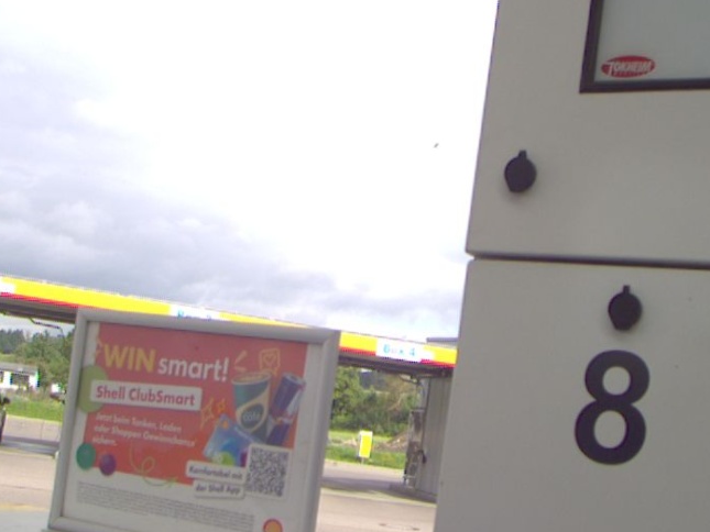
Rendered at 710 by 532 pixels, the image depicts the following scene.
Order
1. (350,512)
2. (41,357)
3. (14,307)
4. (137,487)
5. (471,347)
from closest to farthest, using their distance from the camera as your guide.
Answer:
(41,357)
(137,487)
(350,512)
(14,307)
(471,347)

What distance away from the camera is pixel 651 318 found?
32.0m

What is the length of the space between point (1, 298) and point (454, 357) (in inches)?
440

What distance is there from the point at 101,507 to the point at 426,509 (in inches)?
394

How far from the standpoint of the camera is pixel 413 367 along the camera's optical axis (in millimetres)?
28828

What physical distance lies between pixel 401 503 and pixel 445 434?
3.66 meters

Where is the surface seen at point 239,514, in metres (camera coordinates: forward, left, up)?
(17.60, 1.92, -3.98)

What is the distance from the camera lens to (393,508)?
77.5 feet

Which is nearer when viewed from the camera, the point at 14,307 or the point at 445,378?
the point at 14,307

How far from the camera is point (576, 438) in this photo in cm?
2677

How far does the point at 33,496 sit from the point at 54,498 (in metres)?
0.32

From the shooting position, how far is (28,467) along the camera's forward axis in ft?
68.7

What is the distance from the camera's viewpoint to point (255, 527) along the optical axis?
16.5m

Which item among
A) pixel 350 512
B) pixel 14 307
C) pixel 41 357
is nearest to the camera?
pixel 41 357

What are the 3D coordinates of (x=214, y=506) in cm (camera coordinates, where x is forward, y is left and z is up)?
(1858, 246, -404)

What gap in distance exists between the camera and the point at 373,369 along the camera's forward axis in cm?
3201

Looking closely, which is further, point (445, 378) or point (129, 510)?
point (445, 378)

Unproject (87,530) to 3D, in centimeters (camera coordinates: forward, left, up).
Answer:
(1360, 344, -327)

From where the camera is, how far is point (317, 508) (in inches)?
863

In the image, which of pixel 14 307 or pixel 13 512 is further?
pixel 14 307

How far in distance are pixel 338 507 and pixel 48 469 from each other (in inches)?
234

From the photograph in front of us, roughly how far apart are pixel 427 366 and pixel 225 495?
999 centimetres

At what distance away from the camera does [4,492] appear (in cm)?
1604
